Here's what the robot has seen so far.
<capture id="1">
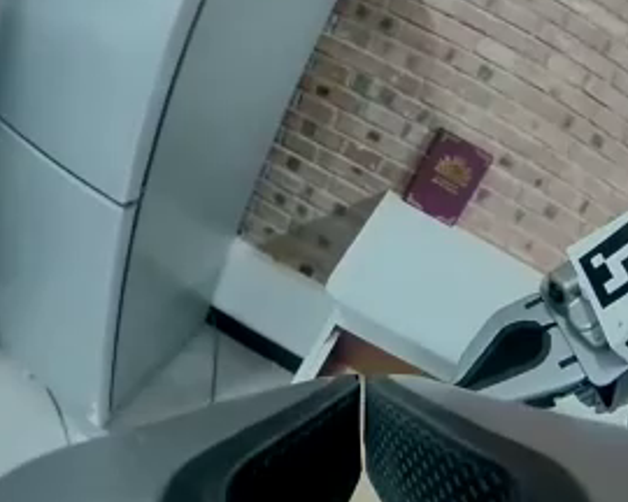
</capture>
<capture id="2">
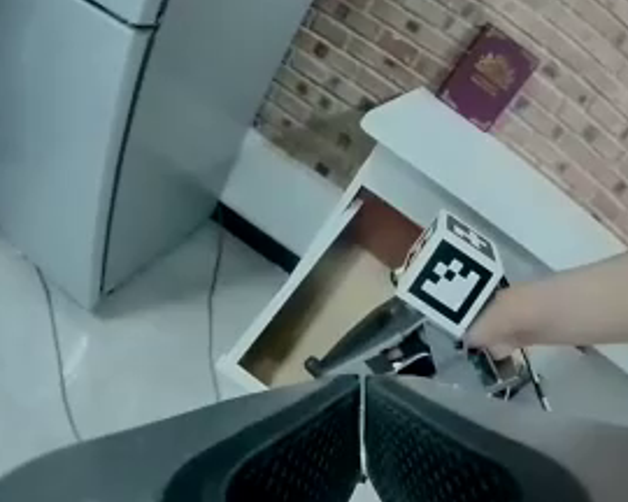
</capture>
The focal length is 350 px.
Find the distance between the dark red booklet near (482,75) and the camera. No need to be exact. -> I'd estimate 28 inches.
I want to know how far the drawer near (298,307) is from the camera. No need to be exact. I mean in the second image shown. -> Roughly 20 inches from the viewpoint.
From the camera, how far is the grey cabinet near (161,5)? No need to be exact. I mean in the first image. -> 15 inches, roughly.
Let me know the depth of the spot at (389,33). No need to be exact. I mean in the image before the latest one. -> 32 inches or so.
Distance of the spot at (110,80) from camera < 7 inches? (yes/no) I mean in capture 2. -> no
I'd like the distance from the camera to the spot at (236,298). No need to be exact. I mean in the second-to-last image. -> Looks like 49 inches.
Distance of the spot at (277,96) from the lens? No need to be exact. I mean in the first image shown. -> It's roughly 32 inches from the lens.
